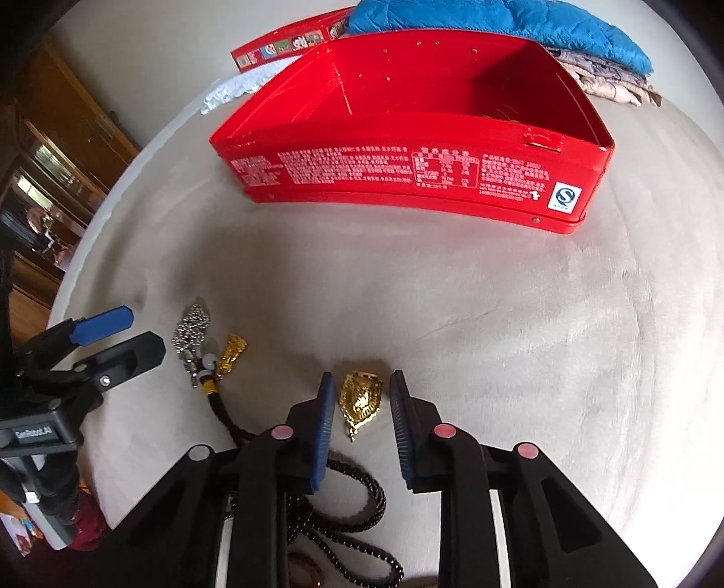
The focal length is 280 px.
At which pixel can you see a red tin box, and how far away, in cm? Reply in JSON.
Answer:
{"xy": [407, 180], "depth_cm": 14.3}

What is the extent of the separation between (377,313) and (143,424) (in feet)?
0.647

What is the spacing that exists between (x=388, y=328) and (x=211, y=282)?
5.26 inches

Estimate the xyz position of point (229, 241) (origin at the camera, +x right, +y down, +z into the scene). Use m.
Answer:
(-0.102, -0.051, 0.193)

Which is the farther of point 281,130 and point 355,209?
point 355,209

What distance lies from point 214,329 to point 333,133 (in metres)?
0.139

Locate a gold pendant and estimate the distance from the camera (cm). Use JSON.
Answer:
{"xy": [360, 402], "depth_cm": 11.9}

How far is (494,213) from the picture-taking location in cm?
14.1

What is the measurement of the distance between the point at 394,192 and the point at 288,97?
6.71 inches

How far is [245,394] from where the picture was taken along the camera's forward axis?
0.142 meters

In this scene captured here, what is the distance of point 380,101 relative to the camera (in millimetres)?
230

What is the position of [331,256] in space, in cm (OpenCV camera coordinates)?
(-1.8, -3.1, 16.2)

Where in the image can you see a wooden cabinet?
[59,149]

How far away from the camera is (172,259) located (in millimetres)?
209

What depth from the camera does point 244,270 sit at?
6.94 inches

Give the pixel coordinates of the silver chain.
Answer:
(192, 327)

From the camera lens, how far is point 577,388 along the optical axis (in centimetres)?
10.1

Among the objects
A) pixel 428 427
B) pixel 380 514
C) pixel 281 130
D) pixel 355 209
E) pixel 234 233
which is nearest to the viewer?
pixel 428 427

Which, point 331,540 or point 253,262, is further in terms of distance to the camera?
point 253,262

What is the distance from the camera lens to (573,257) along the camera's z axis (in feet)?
0.409

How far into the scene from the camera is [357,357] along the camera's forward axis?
13.5 cm
